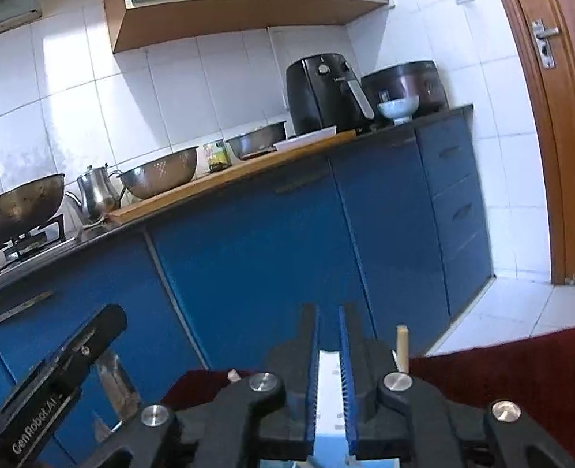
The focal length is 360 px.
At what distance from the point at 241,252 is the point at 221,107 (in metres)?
0.72

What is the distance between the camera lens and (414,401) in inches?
2.68

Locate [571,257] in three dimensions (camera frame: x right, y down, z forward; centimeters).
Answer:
(113.4, 10.5, 109.0)

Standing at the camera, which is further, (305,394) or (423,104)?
(423,104)

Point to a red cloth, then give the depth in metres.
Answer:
(555,394), 0.237 metres

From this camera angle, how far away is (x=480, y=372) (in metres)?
0.32

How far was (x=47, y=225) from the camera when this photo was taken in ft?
2.45

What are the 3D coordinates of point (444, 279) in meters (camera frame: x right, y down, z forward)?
(0.565, 0.168, 1.190)

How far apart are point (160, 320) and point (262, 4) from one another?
3.409 feet

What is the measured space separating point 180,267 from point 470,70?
127.0 centimetres

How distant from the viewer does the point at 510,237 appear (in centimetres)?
131.0

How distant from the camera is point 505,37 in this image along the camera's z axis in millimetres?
983

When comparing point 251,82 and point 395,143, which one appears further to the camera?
point 251,82

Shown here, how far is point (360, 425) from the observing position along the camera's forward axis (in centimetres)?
6.8

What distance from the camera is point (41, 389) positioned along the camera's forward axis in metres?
0.12

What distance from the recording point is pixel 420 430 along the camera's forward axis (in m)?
0.06

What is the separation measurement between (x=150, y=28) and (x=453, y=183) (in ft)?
3.87

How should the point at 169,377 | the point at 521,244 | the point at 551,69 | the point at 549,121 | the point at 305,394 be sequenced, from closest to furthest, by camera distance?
the point at 305,394 → the point at 169,377 → the point at 551,69 → the point at 549,121 → the point at 521,244
